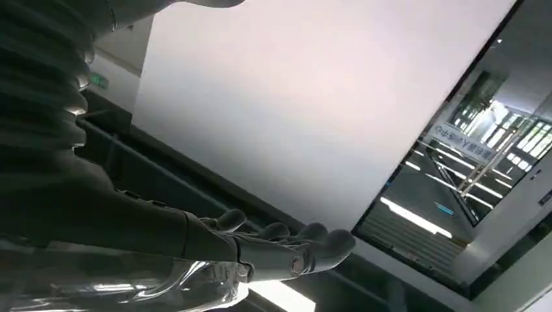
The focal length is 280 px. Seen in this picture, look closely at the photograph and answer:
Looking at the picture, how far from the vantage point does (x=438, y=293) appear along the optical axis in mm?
2865

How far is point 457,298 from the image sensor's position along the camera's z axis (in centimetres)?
281.6

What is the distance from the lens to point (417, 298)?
2944 millimetres
